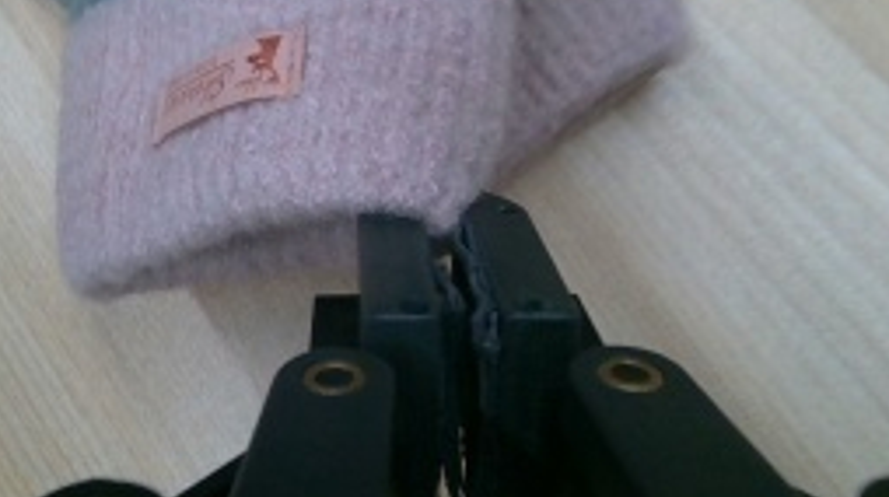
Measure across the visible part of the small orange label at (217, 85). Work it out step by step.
Physical span ≈ 2.6 cm
Edges: (160, 106), (302, 55)
Span in the image = √((302 - 160)² + (106 - 55)²) = 151 px
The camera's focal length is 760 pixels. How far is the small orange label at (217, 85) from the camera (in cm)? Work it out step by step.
Distance = focal length · physical span / span in the image = 760 · 2.6 / 151 = 13.1 cm
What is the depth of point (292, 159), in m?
0.10
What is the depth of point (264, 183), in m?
0.10
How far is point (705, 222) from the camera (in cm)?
14.6
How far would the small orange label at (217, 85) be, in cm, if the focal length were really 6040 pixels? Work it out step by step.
Distance = focal length · physical span / span in the image = 6040 · 2.6 / 151 = 104.0 cm
